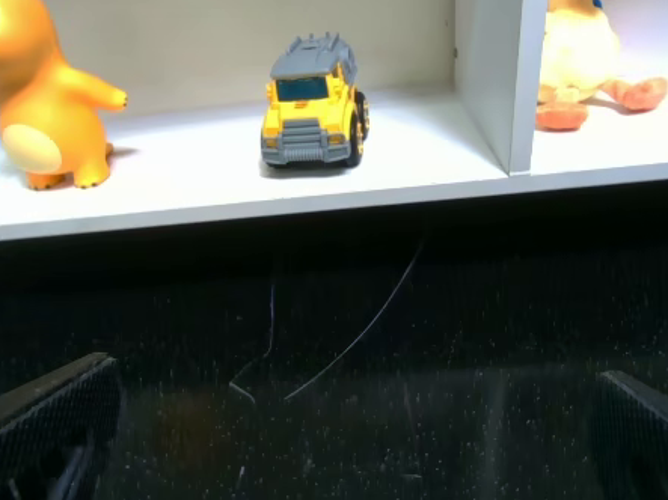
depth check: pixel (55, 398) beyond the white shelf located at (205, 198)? No.
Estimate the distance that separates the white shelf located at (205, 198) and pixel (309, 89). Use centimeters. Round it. 9 centimeters.
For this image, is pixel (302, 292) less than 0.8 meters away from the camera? Yes.
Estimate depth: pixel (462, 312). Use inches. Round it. 13 inches.
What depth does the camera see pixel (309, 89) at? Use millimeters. 289 millimeters.
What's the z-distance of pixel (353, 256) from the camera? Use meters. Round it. 0.39 meters.
